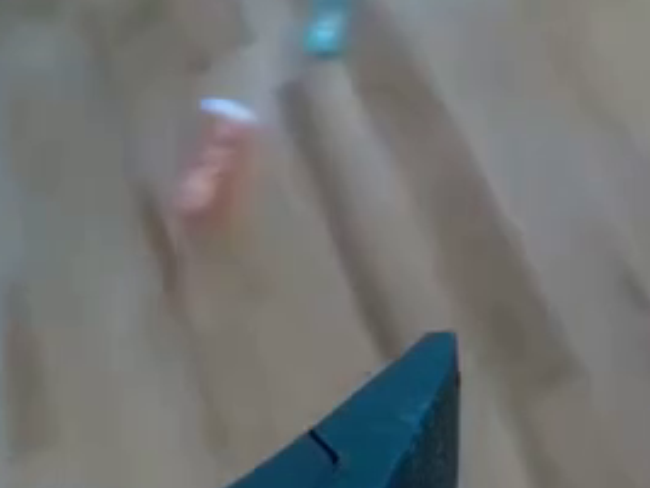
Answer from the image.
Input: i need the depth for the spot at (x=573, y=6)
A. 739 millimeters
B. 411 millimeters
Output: B
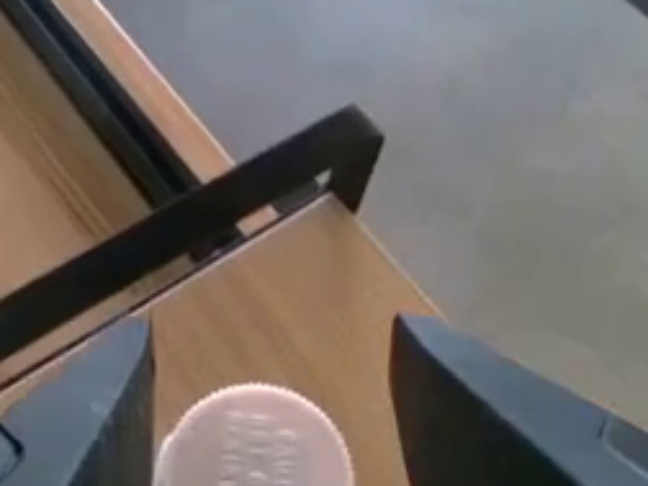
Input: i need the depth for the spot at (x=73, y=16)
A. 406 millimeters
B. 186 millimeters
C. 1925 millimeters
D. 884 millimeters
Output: A
